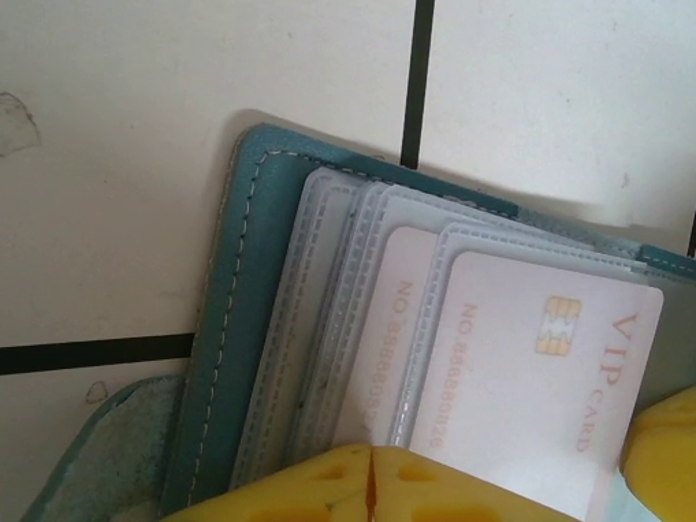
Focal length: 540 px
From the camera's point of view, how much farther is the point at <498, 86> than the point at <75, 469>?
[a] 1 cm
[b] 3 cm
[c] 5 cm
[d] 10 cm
b
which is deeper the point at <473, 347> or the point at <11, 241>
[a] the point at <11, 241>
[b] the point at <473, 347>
b
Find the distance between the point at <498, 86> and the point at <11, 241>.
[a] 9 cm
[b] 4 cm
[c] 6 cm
a
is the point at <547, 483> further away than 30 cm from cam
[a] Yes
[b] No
b
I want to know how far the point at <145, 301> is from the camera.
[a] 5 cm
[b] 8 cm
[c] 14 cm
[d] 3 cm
b
